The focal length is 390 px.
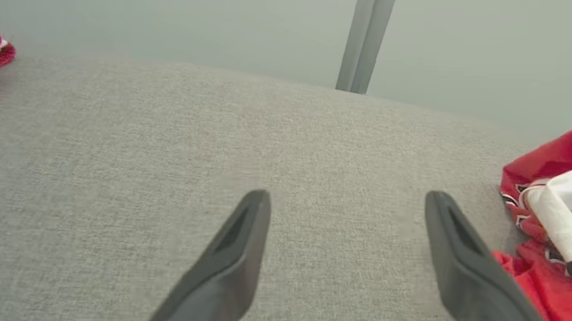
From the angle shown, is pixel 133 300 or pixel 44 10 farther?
pixel 44 10

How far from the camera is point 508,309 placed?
0.066m

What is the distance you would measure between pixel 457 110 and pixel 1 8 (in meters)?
0.872

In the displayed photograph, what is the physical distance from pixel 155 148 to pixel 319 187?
119 mm

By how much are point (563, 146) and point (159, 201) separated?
0.273 m

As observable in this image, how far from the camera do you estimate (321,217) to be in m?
0.255

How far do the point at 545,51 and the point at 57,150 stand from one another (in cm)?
86.6

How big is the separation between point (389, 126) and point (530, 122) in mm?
639

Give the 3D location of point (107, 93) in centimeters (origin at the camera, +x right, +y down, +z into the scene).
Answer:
(-14.8, -5.6, 34.7)

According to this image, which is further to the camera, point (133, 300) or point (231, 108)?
point (231, 108)

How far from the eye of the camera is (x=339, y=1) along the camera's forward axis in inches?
27.68

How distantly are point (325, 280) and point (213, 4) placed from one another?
61.4cm

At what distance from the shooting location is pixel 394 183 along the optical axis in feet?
0.988

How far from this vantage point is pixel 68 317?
7.13 inches

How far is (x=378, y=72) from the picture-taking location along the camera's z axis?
78.7 centimetres

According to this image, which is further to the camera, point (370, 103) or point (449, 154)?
point (370, 103)

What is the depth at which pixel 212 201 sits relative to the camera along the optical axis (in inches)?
9.95

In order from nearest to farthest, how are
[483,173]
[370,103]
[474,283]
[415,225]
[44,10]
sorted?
[474,283]
[415,225]
[483,173]
[370,103]
[44,10]

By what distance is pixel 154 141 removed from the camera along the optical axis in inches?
11.62

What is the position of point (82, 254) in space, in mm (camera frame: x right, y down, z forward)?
(-103, 48, 208)

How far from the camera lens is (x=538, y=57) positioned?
2.500 feet

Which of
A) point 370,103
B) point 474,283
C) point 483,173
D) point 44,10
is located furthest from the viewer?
point 44,10

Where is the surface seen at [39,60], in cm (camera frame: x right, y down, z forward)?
(-22.4, -9.2, 38.4)
